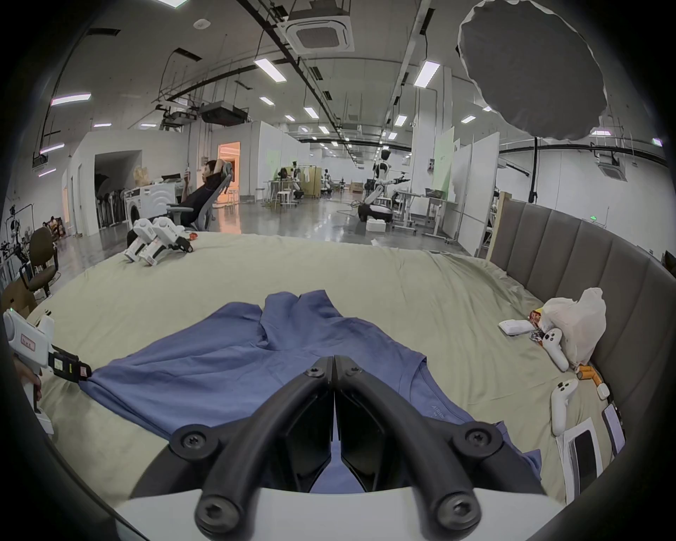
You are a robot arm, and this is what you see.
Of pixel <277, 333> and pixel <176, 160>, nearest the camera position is pixel <277, 333>.
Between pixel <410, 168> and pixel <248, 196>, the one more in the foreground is pixel <410, 168>.
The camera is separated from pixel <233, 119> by 16 feet.
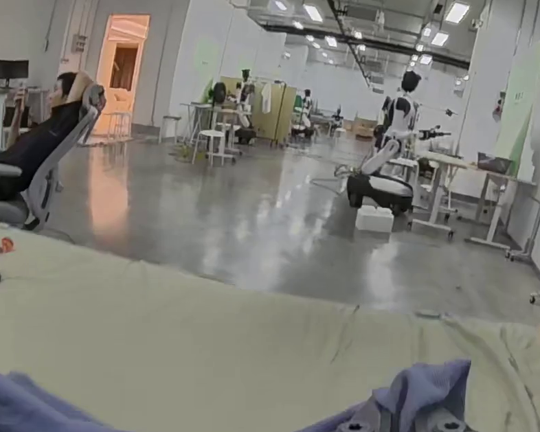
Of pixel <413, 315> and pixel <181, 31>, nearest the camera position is pixel <413, 315>.
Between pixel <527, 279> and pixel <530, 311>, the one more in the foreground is pixel <530, 311>.
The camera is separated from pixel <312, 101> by 23 feet.
